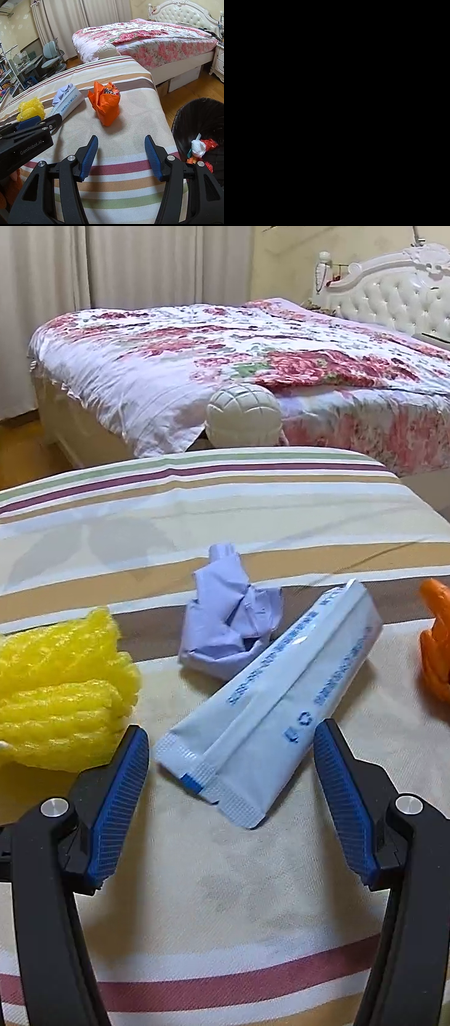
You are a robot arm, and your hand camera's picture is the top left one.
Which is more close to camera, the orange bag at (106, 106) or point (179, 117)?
The orange bag at (106, 106).
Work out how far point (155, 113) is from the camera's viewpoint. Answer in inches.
~5.6in.
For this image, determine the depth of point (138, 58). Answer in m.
~0.537m.
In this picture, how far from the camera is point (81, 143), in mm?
~136mm.
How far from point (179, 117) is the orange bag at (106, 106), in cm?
~18.0cm.
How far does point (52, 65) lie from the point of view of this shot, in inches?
~70.2in.
